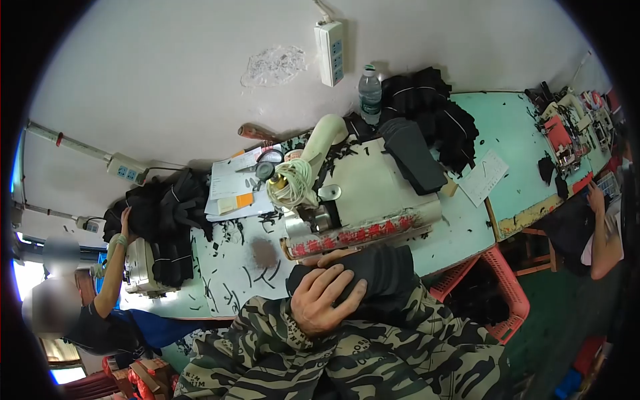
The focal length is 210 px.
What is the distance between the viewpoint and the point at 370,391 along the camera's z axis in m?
0.15

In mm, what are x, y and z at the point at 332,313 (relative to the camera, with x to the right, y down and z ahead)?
(9, 131, 254)

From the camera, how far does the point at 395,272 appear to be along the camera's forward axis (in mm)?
292

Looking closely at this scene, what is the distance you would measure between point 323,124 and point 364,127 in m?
0.29

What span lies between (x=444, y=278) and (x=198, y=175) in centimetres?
135.9

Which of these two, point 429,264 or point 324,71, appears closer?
point 324,71

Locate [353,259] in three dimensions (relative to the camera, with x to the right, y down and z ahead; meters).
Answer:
(0.041, 0.065, 0.300)

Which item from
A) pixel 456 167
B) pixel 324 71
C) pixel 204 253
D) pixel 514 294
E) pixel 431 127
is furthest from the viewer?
pixel 514 294

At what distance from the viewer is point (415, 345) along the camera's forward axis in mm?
249

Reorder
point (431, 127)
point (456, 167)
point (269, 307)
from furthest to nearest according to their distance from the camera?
point (456, 167), point (431, 127), point (269, 307)

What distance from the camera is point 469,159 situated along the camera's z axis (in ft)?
1.62

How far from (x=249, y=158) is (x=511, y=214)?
2.997ft

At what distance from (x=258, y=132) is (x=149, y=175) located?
0.44 meters

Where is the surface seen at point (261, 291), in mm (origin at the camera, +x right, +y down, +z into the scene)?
(-200, 233, 586)

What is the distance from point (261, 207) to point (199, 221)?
0.24 m

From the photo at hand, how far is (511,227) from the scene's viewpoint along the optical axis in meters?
0.46

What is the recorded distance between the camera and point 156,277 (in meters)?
0.57

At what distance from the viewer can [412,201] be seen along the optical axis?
40.8 centimetres

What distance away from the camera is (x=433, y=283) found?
116.6 centimetres

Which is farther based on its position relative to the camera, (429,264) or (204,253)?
(204,253)

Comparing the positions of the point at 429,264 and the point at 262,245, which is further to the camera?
the point at 262,245

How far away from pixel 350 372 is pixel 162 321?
39.43 inches

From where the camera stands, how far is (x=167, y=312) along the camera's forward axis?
64.2 centimetres
